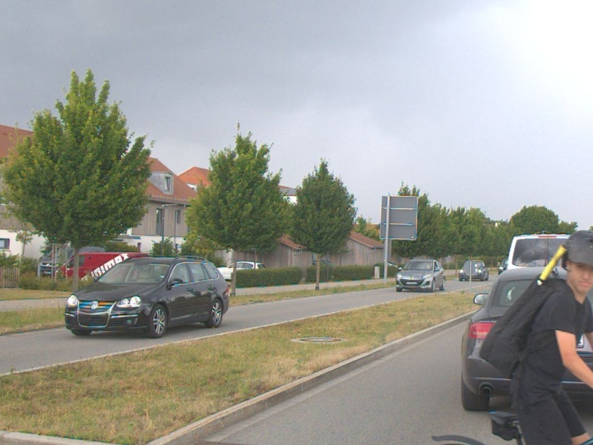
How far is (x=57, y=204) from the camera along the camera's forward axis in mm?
26952

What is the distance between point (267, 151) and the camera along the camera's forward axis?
39.8 meters

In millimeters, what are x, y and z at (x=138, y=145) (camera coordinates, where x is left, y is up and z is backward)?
(4804, 2236, -27560)

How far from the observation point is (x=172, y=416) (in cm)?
813

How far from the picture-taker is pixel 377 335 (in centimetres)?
1606

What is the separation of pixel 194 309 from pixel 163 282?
1.05 m

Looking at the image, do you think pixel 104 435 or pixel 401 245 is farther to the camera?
pixel 401 245

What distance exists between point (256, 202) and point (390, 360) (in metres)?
25.5

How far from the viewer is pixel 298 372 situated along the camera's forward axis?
1073 cm

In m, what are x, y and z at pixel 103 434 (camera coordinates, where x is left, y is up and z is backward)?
(1.55, -1.63, -7.22)

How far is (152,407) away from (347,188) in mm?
42475

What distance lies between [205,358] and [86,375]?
216 cm

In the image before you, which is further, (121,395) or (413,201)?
(413,201)

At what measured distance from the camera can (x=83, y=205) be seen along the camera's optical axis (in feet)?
86.2

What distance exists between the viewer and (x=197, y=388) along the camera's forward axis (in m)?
9.69

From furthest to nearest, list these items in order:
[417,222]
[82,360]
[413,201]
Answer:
1. [417,222]
2. [413,201]
3. [82,360]

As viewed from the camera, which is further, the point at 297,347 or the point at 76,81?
the point at 76,81

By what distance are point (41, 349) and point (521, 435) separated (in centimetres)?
1183

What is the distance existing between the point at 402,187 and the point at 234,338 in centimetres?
5871

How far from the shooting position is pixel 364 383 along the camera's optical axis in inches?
423

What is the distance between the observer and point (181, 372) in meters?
10.8

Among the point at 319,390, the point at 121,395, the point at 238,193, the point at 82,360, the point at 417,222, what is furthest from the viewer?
the point at 417,222

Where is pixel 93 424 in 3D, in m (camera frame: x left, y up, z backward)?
(1.70, -1.62, -7.54)
